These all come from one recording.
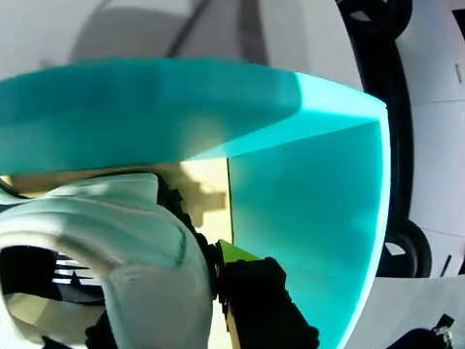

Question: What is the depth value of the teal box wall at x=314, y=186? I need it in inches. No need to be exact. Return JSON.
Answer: {"result_in": 4}

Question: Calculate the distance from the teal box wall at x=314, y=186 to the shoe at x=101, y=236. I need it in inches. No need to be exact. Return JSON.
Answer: {"result_in": 4}

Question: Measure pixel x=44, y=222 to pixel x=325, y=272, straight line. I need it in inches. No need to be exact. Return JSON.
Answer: {"result_in": 5}

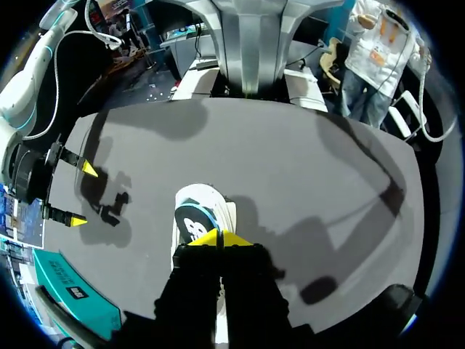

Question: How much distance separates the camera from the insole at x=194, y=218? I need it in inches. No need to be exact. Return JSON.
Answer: {"result_in": 7}

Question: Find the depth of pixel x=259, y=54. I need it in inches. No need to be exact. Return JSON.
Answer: {"result_in": 18}

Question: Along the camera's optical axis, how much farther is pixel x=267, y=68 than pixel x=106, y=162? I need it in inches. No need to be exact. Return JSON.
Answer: {"result_in": 8}

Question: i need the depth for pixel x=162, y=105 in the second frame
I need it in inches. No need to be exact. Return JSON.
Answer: {"result_in": 16}

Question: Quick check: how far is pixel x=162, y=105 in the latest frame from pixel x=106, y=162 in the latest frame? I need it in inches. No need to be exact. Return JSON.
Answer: {"result_in": 10}

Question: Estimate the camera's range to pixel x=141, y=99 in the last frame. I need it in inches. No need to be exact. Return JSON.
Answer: {"result_in": 61}

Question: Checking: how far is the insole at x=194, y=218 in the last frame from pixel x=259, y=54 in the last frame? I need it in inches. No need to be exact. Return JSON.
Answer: {"result_in": 25}

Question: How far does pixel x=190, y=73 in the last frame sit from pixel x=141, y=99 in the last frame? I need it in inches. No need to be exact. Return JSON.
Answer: {"result_in": 44}

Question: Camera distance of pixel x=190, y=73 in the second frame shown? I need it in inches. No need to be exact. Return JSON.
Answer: {"result_in": 32}

